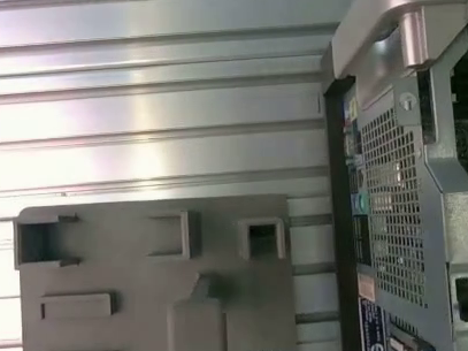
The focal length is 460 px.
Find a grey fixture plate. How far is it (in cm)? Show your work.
Pixel: (138, 310)
Edge pixels: (22, 336), (295, 316)
Apparent size = sqrt((295 - 22)^2 + (336 - 316)^2) = 274 px
Actual size: about 21.6 cm
Depth = focal length * actual size / apparent size = 460 * 21.6 / 274 = 36.3 cm
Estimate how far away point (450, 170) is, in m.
0.216
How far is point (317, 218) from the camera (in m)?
0.373
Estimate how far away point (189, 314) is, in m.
0.226
